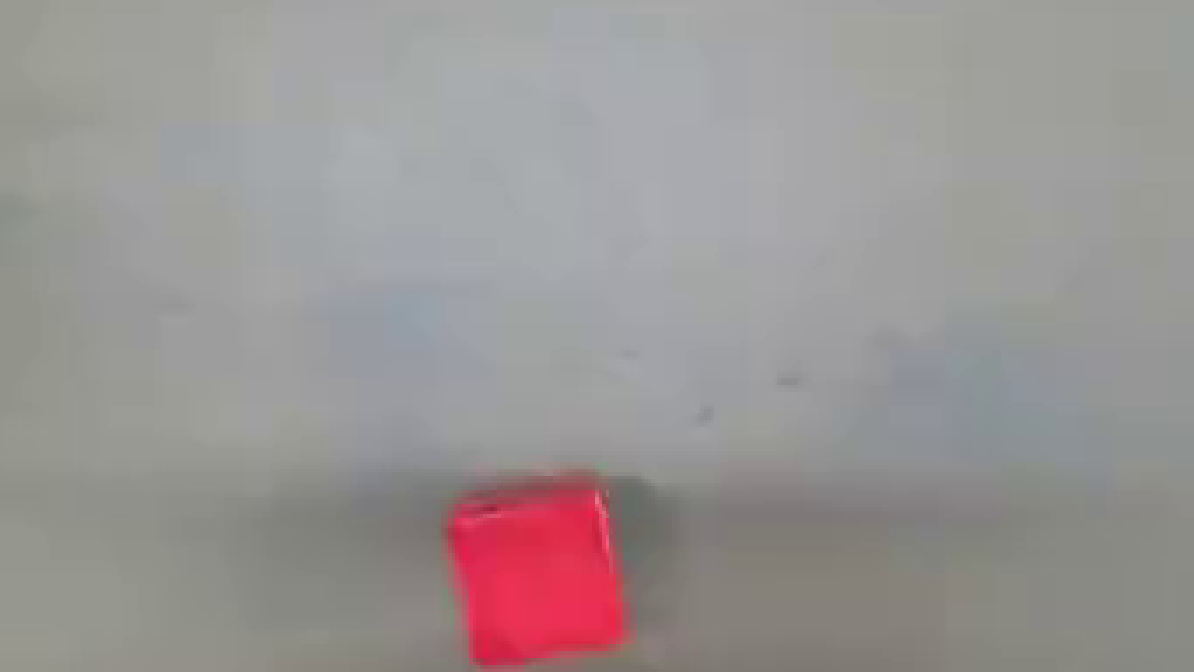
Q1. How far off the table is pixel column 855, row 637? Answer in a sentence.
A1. Its height is 0.000 metres.

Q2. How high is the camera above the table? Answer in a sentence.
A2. It's 0.508 metres up.

